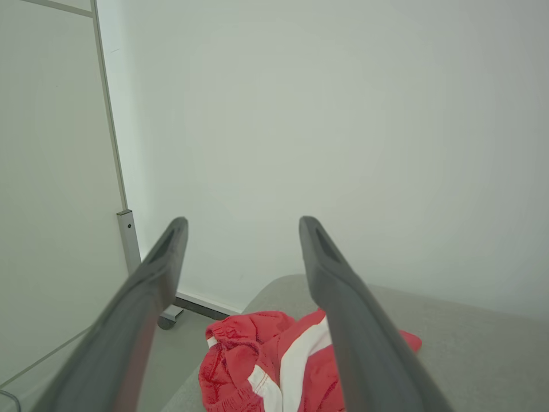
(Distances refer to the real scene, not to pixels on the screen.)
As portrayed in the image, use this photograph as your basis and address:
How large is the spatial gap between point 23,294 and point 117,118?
518 mm

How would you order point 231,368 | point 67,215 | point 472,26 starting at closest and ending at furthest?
point 231,368 → point 472,26 → point 67,215

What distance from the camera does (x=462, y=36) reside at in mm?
502

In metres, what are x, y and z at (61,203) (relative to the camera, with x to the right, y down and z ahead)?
(-0.534, -0.007, 0.628)

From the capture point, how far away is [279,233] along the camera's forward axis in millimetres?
702

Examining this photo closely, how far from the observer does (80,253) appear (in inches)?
26.85

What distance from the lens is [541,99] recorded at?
48.2 cm

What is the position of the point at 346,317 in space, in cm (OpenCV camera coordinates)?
(1.9, 2.9, 7.4)

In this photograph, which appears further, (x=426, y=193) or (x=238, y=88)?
(x=238, y=88)

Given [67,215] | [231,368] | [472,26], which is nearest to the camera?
[231,368]

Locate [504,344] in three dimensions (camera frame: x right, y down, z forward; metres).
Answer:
(0.292, 0.176, 0.366)

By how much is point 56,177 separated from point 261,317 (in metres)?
0.608

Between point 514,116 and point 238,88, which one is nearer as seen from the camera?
point 514,116

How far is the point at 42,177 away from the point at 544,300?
107.1 centimetres

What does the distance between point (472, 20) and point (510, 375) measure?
0.528 m

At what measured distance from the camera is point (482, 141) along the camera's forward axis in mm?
522

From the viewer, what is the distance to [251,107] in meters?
0.661

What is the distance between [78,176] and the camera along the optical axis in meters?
0.661

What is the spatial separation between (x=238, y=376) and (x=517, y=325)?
39.8 cm

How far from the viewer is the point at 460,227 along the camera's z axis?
0.561 m

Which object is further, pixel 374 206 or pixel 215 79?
pixel 215 79

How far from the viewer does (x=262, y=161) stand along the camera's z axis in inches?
26.76

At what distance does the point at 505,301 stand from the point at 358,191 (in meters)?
0.344
